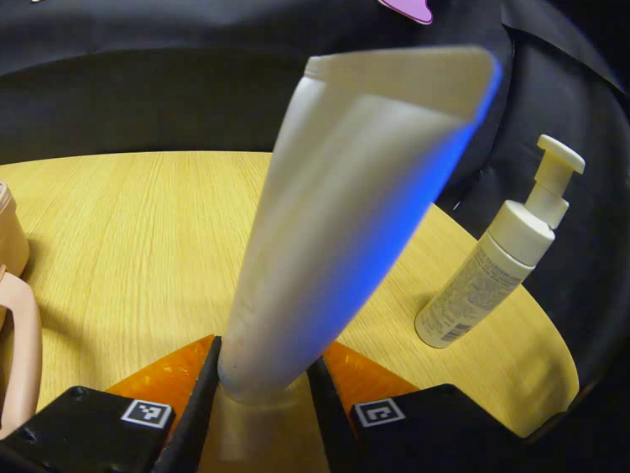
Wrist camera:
Relative to the white tube near <338, 223>, the spot at <169, 173> is further back by 0.212 m.
Relative to the spot at <387, 91>, the spot at <60, 164> is further back by 0.179 m.
Relative to the worktop near <137, 214>, the spot at <272, 114> is further back by 0.150 m.
Relative to the spot at <161, 82>, the spot at <262, 76> is further back by 0.054 m.
From the lens, the spot at <195, 310> is about 0.149 m away.
Measured point to point, the spot at <60, 164> and the spot at <387, 91> are 0.409 m apart.
distance from the white tube near <338, 223> to the spot at <272, 114> is roughly 0.359 m
